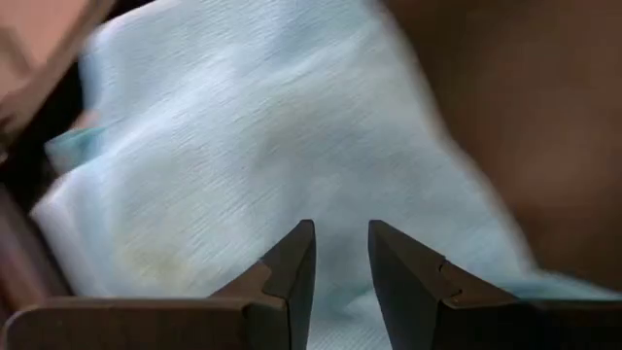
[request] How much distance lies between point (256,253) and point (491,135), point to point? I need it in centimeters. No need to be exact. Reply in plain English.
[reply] About 12 cm.
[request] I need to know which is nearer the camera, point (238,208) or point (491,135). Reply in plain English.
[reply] Point (238,208) sits closer.
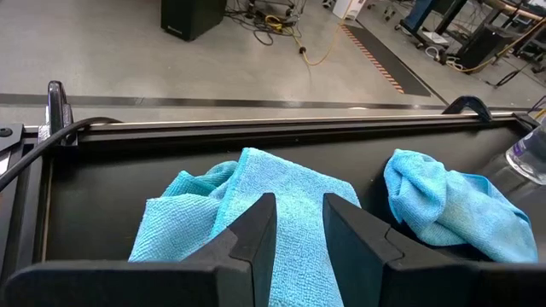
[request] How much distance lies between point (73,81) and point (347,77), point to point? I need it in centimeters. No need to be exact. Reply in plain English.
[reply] About 206 cm.
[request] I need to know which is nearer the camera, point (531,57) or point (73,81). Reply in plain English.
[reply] Point (73,81) sits closer.
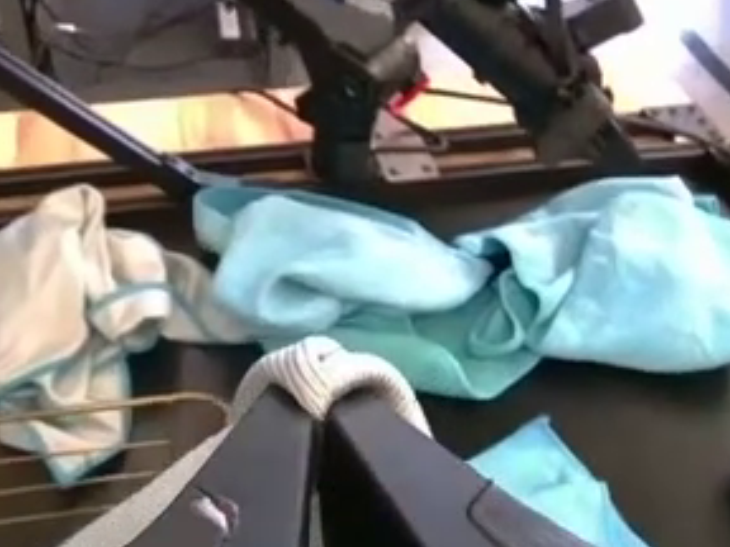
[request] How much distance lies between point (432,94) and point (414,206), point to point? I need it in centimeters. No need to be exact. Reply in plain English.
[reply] About 13 cm.
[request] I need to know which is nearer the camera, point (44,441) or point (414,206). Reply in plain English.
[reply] Point (44,441) sits closer.
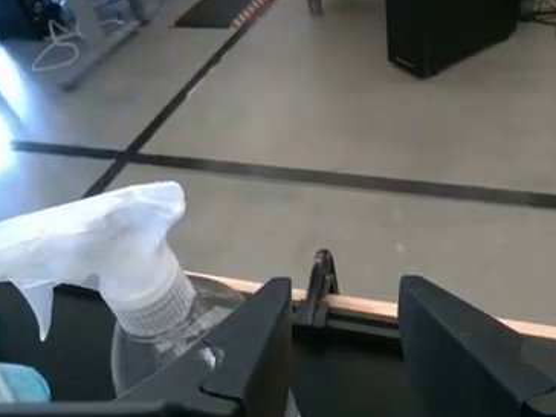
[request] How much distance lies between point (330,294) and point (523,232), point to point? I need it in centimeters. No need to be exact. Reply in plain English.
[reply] About 126 cm.
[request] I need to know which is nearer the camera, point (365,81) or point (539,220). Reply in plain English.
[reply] Point (539,220) sits closer.
